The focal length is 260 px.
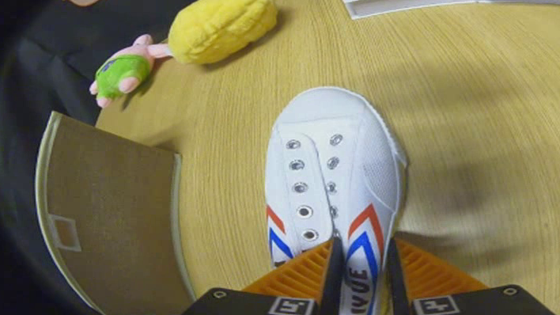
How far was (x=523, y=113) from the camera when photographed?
4.96 inches

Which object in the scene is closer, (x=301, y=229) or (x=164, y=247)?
(x=301, y=229)

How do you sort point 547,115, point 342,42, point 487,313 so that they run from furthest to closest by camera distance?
point 342,42 > point 547,115 > point 487,313

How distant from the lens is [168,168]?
284 mm

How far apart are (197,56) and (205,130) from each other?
10.6cm

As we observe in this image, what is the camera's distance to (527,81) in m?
0.129

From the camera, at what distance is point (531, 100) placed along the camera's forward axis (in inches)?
4.91

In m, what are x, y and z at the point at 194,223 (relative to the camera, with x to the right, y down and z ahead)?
(-0.093, 0.076, 0.256)

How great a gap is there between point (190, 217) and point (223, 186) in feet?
0.199

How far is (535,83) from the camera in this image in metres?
0.125

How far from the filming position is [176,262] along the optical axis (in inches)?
9.68

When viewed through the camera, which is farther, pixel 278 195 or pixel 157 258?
pixel 157 258

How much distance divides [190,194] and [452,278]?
257mm

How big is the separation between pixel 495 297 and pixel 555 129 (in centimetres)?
16.4

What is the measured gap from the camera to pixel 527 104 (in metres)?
0.126

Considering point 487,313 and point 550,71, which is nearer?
point 487,313

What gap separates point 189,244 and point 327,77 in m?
0.236

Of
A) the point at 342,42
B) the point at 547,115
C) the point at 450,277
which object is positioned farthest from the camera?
the point at 342,42

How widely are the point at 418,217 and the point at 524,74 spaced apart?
0.559 ft

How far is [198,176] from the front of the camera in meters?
0.275

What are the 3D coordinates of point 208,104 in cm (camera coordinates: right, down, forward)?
(-9.2, -7.2, 31.0)

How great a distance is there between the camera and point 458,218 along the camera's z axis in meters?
0.131

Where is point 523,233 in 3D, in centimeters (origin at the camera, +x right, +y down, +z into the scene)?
(14.7, 5.9, 10.3)
